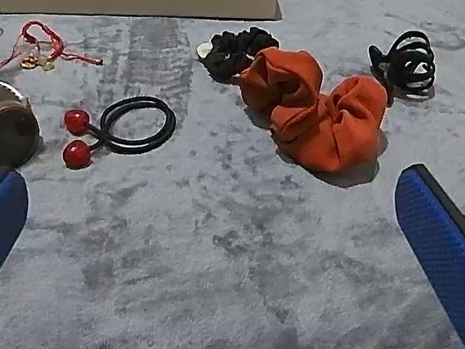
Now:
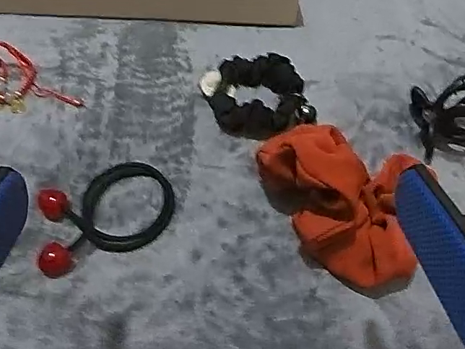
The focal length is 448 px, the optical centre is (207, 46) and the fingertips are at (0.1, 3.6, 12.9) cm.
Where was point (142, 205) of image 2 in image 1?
[149, 125]
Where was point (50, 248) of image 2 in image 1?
[75, 144]
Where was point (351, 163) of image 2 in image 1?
[307, 58]
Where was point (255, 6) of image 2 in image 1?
[241, 2]
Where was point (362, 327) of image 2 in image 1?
[333, 205]
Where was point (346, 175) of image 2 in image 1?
[303, 63]
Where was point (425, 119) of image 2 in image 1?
[381, 68]
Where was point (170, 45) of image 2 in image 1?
[173, 31]
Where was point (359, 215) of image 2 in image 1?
[320, 106]
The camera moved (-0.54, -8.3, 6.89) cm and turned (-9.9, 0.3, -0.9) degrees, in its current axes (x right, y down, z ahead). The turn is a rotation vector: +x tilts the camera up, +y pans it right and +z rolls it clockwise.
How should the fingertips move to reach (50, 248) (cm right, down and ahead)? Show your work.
In image 1: (75, 144)
Lens distortion: too large to triangulate
Depth by eye ≈ 18.5 cm
Right of the camera ≈ -7.3 cm
Down from the camera ≈ 9.5 cm
Offset = (right, down, depth) − fingertips = (-7.3, 9.5, 18.5) − (0.1, 3.6, 12.9) = (-7.4, 5.9, 5.6) cm
Between the fingers? no
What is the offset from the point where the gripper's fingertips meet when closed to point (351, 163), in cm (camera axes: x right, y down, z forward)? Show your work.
In image 1: (307, 58)
Lens distortion: large, but it has little effect on this depth
Without the rotation = (307, 58) rotated by (9.9, -0.3, 0.9) degrees = (306, -18)
Disparity in y = -18 − 163 = -181 px
Pixels from centre = -18 − 46 = -64 px
Depth = (focal length × move down − pixels from centre × move ahead) ÷ disparity = (448 × (-8.3) − (-64) × 6.89) ÷ (-181) = (-3718.4 − (-440.96)) ÷ (-181) = -3277.44 ÷ (-181) = 18.1 cm
Right of the camera ≈ 6.2 cm
Down from the camera ≈ 5.1 cm
Offset = (right, down, depth) − fingertips = (6.2, 5.1, 18.1) − (0.1, 3.6, 12.9) = (6.1, 1.5, 5.2) cm
Between the fingers? no
